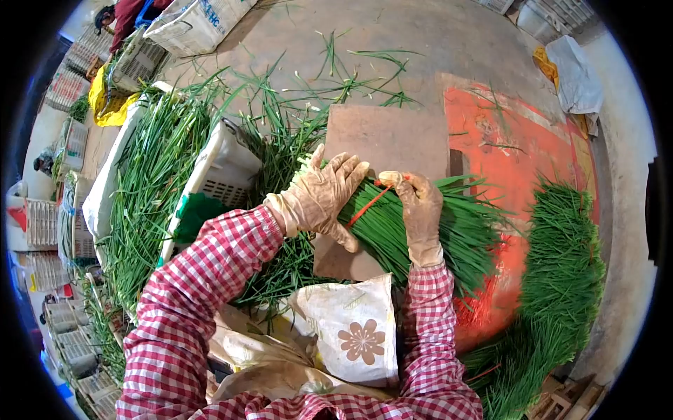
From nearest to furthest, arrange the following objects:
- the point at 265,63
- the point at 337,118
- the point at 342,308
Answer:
the point at 342,308 → the point at 337,118 → the point at 265,63

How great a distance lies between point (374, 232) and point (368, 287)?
8.9 cm

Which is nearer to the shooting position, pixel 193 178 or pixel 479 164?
pixel 193 178

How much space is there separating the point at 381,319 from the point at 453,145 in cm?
67.2

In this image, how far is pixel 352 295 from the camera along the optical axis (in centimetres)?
29.1

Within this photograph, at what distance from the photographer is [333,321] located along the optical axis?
0.855ft

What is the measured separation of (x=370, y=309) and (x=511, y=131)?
92.5 centimetres

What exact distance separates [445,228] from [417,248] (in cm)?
9.7

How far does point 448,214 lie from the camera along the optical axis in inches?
13.81

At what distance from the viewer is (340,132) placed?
0.43 m

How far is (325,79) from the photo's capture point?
72.2 cm

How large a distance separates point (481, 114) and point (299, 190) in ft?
2.69

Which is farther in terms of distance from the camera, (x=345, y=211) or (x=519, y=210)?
(x=519, y=210)

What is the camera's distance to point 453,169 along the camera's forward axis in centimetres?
52.5

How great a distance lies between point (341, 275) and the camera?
16.34 inches

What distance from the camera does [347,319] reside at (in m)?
0.26

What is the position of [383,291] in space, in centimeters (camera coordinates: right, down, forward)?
(6.9, 11.3, 28.3)

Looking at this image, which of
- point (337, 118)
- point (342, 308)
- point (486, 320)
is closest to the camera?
point (342, 308)

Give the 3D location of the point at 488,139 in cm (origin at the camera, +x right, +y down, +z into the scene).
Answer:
(60.3, -28.1, 64.8)

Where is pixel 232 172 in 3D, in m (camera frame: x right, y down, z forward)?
(-0.270, -0.104, 0.522)

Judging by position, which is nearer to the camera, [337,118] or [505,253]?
[337,118]

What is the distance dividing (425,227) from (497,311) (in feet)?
2.33

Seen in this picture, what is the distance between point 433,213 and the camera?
0.28 metres
